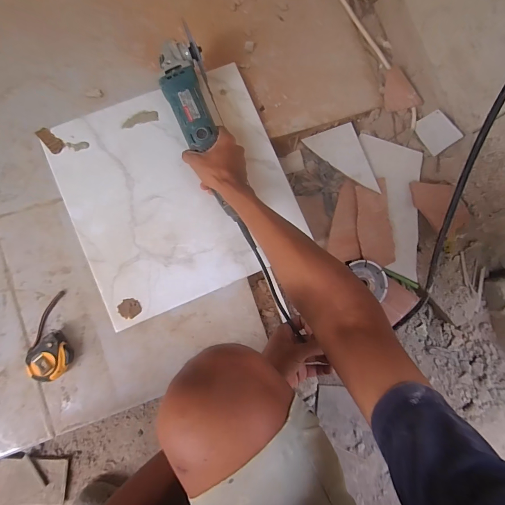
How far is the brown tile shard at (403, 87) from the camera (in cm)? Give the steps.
Edge pixels: (396, 65), (396, 111)
True span ≈ 9.7 cm
Span in pixels = 111 - 65 = 46 px
Focal length ≈ 310 px
Depth = focal length * true span / span in pixels = 310 * 9.7 / 46 = 65.4 cm
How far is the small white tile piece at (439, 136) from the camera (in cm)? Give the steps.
Edge pixels: (426, 115), (448, 147)
True span ≈ 7.7 cm
Span in pixels = sqrt((448 - 426)^2 + (147 - 115)^2) = 39 px
Depth = focal length * true span / span in pixels = 310 * 7.7 / 39 = 61.2 cm
